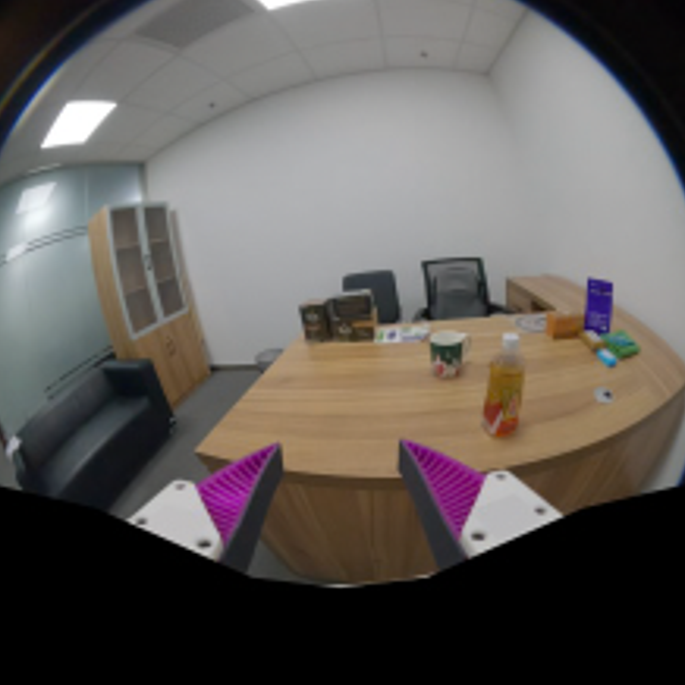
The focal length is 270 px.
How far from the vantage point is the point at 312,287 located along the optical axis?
222.7cm

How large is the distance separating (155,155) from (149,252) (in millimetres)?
1371

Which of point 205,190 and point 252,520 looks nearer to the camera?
point 252,520

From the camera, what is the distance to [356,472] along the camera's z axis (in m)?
0.422

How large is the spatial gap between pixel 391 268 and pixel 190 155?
7.442 feet

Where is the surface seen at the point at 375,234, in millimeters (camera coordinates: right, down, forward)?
(253, -827, 1976)

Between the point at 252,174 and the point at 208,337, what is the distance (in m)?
1.664

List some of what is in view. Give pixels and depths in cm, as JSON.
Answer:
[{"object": "tan wooden desk", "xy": [366, 397], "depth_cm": 64.0}]

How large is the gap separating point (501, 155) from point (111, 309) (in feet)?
10.950

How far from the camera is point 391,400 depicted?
1.988 ft

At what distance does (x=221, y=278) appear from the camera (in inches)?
92.12

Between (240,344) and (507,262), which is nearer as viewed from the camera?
(507,262)

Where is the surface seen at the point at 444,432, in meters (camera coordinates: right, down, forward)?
(0.192, 0.169, 0.474)

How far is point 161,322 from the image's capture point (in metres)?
2.033

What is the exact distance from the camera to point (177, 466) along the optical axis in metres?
1.397

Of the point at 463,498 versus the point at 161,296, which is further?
the point at 161,296

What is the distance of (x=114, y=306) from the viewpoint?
1562 mm

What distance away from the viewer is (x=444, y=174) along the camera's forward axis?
168.4 cm
